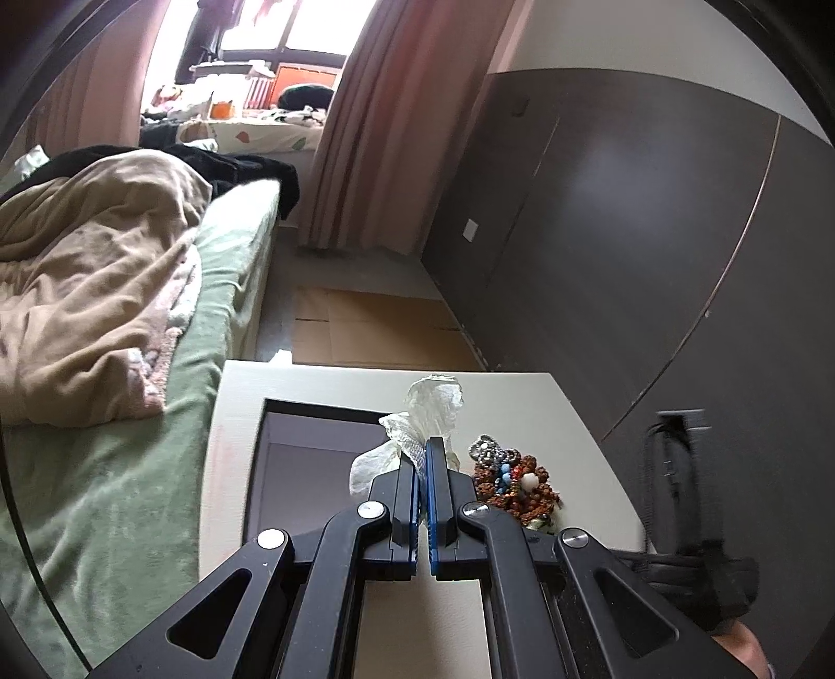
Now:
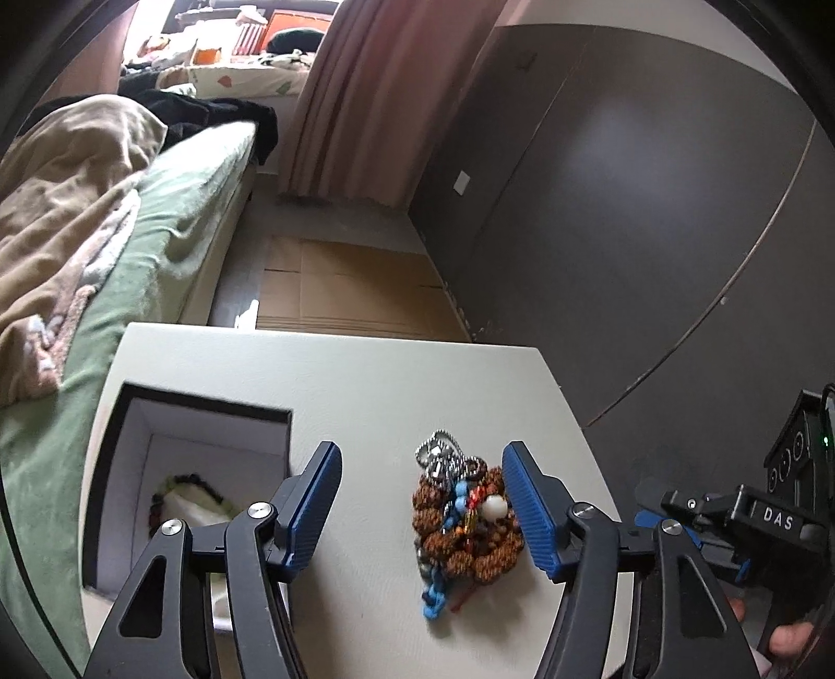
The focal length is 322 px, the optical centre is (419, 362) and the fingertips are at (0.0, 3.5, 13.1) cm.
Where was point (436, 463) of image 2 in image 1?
[486, 452]
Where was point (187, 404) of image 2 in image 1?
[314, 414]
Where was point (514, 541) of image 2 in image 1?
[546, 504]
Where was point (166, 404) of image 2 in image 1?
[296, 415]
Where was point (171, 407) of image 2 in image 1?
[299, 418]
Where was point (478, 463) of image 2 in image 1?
[515, 452]
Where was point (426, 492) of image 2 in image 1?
[481, 472]
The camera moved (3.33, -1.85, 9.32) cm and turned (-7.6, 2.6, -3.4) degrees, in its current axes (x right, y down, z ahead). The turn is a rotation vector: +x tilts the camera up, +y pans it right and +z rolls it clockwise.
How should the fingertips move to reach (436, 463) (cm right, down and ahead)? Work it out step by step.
Match in image 1: (486, 452)
Lens distortion: small
Corrected for the turn = (486, 452) rotated by (7.6, -2.6, 3.4) degrees = (465, 410)
Shift in y = 410 - 463 = -53 px
Pixels from centre = 410 - 362 = 48 px
Depth = (focal length * move down - pixels from centre * move ahead) / shift = (322 * (-1.85) - 48 * 9.32) / (-53) = (-595.7 - 447.36) / (-53) = -1043.06 / (-53) = 19.7 cm
Right of the camera ~ 1.1 cm
Down from the camera ~ 6.3 cm
Offset = (right, down, depth) - fingertips = (1.1, 6.3, 19.7) - (0.0, 3.5, 13.1) = (1.1, 2.8, 6.6) cm
Would the fingertips close on that exact spot? no
